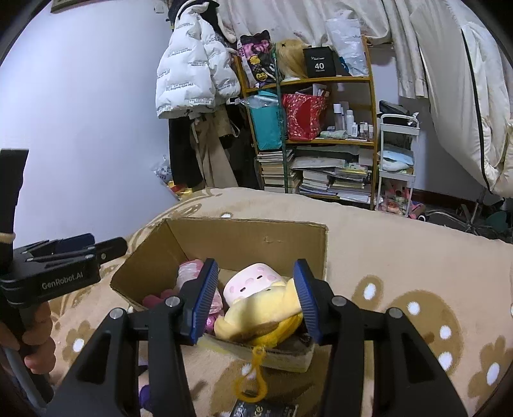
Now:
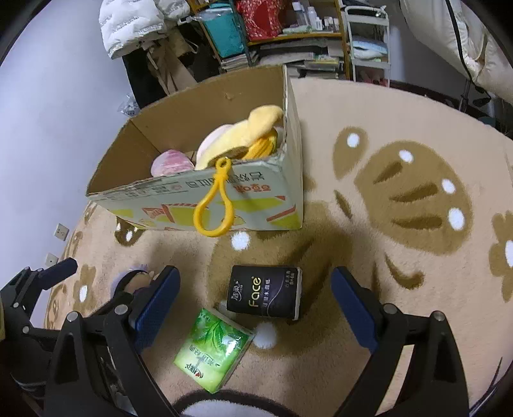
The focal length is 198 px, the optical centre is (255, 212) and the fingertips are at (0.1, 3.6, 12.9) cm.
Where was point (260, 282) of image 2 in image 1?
[262, 411]
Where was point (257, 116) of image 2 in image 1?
[292, 295]
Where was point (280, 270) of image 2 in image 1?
[280, 405]
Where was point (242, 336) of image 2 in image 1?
out of view
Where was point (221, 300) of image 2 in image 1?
[222, 412]
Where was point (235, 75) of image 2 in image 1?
[278, 224]
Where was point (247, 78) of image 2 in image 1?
[288, 229]
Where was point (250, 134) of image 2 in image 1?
[285, 313]
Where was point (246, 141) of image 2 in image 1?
[278, 317]
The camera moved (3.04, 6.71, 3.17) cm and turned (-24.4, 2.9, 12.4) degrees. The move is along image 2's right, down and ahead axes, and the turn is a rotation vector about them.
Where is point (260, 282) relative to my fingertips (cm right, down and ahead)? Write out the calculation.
Match in image 1: (262, 411)
Lens distortion: too large to triangulate
Depth by eye ≈ 16.5 cm
Right of the camera ≈ 0.5 cm
Down from the camera ≈ 6.1 cm
From the fingertips = (right, down, depth) - fingertips = (0.5, 6.1, 16.5) - (0.1, 3.6, 12.9) = (0.4, 2.5, 3.6) cm
Is that point where the fingertips would close? no
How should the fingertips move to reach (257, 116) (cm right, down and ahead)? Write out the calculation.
Match in image 1: (292, 295)
Lens distortion: too large to triangulate
Depth by eye ≈ 14.3 cm
Right of the camera ≈ 0.1 cm
Down from the camera ≈ -7.6 cm
From the fingertips = (right, down, depth) - fingertips = (0.1, -7.6, 14.3) - (0.1, 3.6, 12.9) = (0.0, -11.2, 1.4) cm
Is that point where the fingertips would close? no
